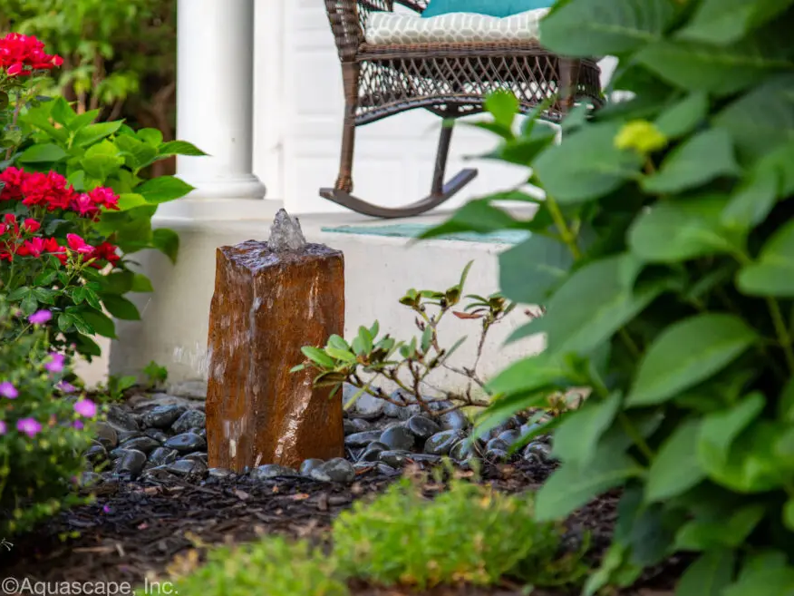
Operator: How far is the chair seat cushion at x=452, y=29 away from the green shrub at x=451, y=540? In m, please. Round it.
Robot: Around 2.3 meters.
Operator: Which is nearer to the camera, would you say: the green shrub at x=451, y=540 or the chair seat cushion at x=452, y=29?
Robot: The green shrub.
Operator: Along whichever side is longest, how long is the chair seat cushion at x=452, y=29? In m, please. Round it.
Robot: Around 0.5 meters.
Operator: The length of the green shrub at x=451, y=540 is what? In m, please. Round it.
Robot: Around 0.5 meters.
